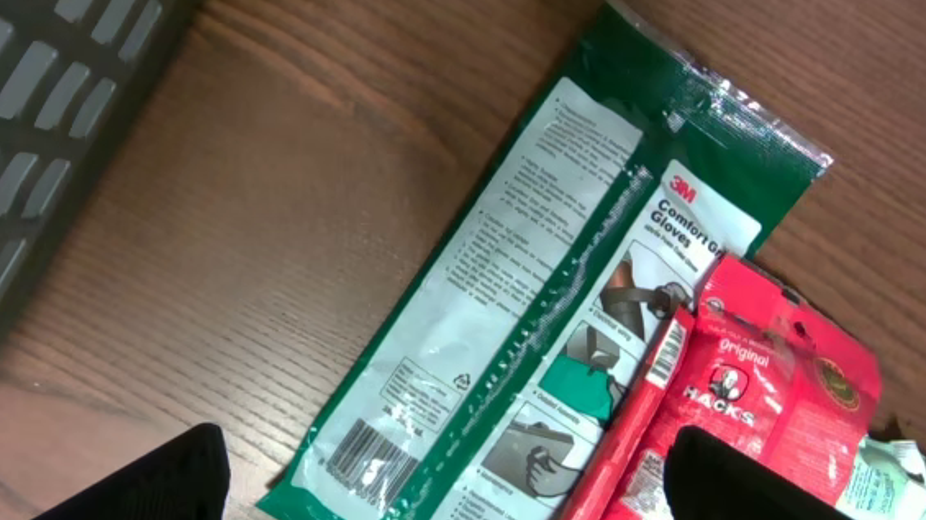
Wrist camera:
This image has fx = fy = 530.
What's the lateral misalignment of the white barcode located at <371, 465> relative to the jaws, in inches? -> I'd say 1.4 inches to the left.
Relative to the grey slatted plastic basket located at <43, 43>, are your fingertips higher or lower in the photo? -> The fingertips are lower in the photo.
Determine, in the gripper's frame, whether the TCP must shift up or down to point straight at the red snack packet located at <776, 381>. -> For pointing at the red snack packet located at <776, 381>, the required vertical shift in the gripper's own frame is down.
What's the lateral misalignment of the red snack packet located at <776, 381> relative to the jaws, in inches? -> I'd say 6.2 inches to the right.
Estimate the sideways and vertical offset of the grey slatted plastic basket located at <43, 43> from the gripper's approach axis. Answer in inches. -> It's 4.7 inches to the left and 2.5 inches up in the gripper's frame.
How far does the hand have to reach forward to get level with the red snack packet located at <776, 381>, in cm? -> 12.9 centimetres along the approach axis.
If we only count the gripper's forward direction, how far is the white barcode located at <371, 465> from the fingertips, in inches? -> Around 4.7 inches forward.
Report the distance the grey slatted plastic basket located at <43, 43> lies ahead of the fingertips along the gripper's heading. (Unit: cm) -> 10.2 centimetres.
